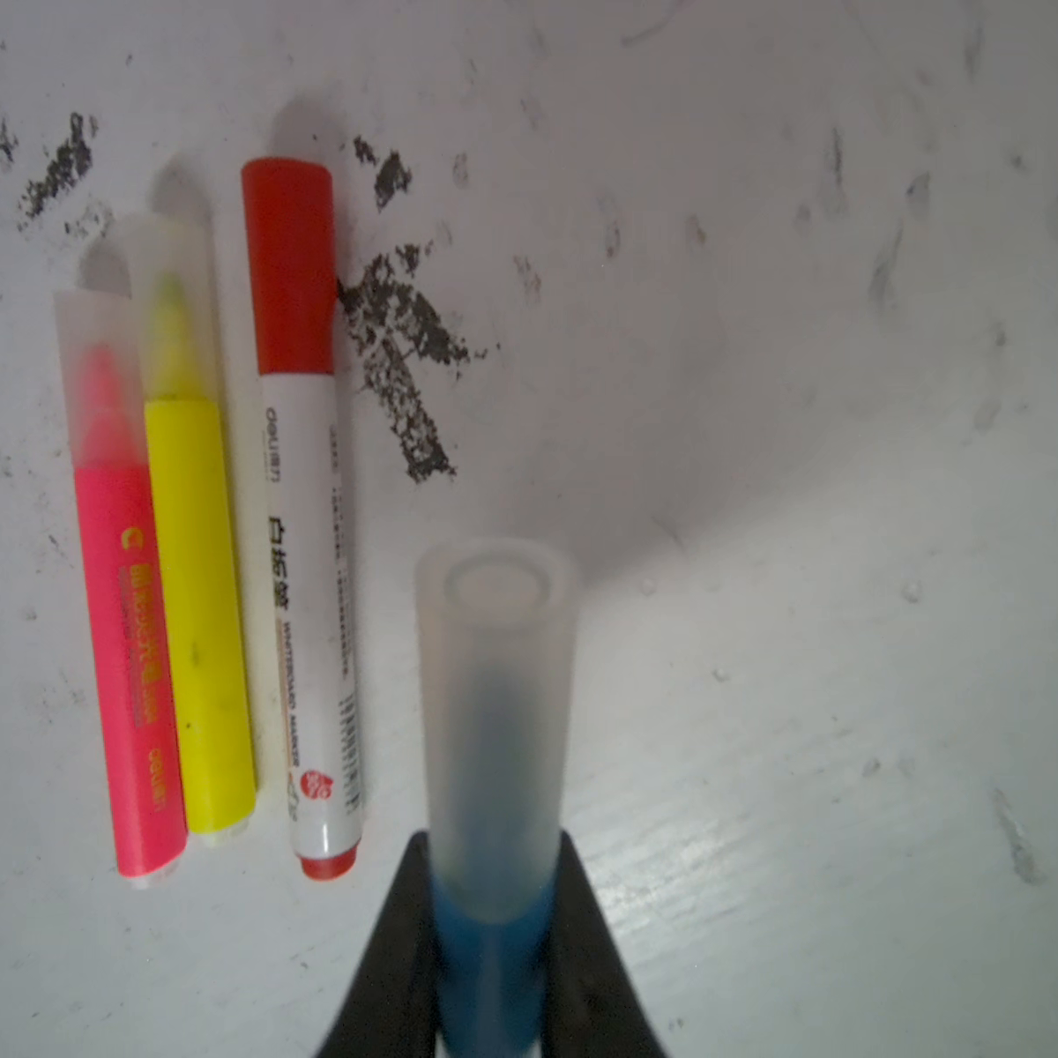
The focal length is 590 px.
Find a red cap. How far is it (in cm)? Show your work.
Location: (289, 189)
Edge pixels: (250, 268), (334, 264)
Apparent size = √((334 - 250)² + (268 - 264)²) = 84 px
Real size ≈ 1.6 cm
Distance from the camera = focal length × real size / apparent size = 590 × 1.6 / 84 = 11.2 cm
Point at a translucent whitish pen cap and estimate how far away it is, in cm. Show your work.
Location: (166, 248)
Edge pixels: (135, 311), (209, 304)
Apparent size = √((209 - 135)² + (311 - 304)²) = 74 px
Real size ≈ 1.6 cm
Distance from the camera = focal length × real size / apparent size = 590 × 1.6 / 74 = 12.8 cm
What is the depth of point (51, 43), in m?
0.134
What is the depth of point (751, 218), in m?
0.115
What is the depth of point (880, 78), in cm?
10.8
